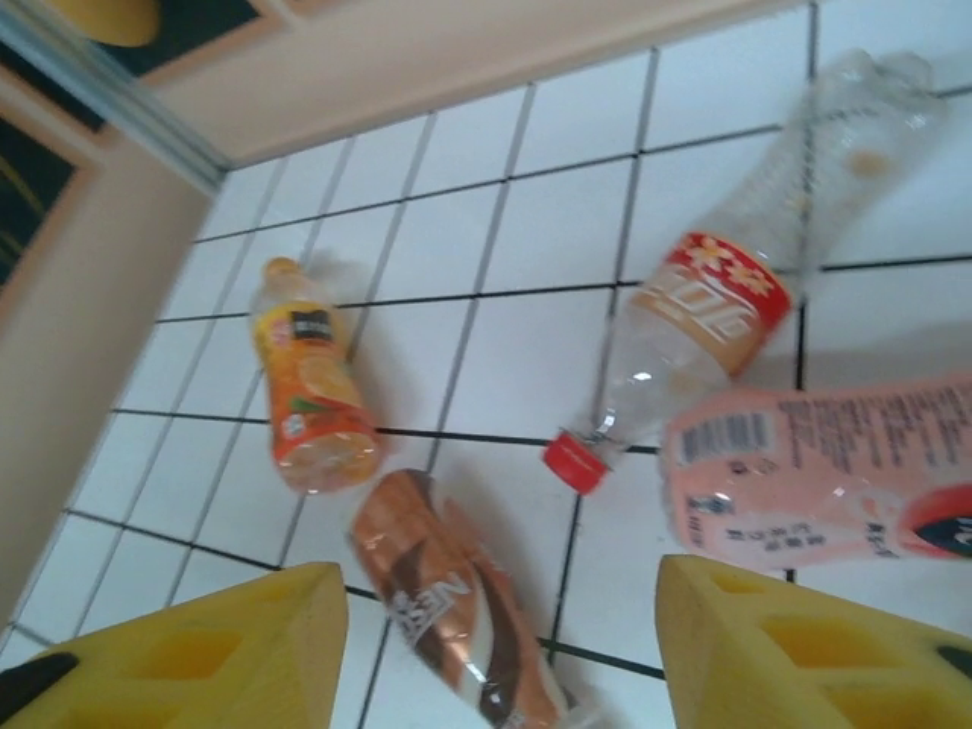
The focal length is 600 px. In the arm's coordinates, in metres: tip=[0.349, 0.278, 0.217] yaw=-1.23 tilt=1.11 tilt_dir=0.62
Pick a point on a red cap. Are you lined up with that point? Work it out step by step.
Red cap: pixel (568, 459)
Going straight down, the gripper lands at: (743, 689)
Error right in the picture ≈ -0.047 m
Error up in the picture ≈ 0.093 m
Picture right, in the arm's axes = (cos(yaw), sin(yaw)) = (cos(-1.23), sin(-1.23)) = (0.334, -0.942)
Picture up, in the arm's axes = (-sin(yaw), cos(yaw)) = (0.942, 0.334)
Move = error right · picture right + error up · picture up = -0.047 · (0.334, -0.942) + 0.093 · (0.942, 0.334) = (0.072, 0.075) m
Target = tip + move = (0.349, 0.278) + (0.072, 0.075) = (0.421, 0.353) m
Distance to move = √(0.072² + 0.075²) = 0.104 m
Lined up (within 0.02 m)? 0.104 ≥ 0.02, so no
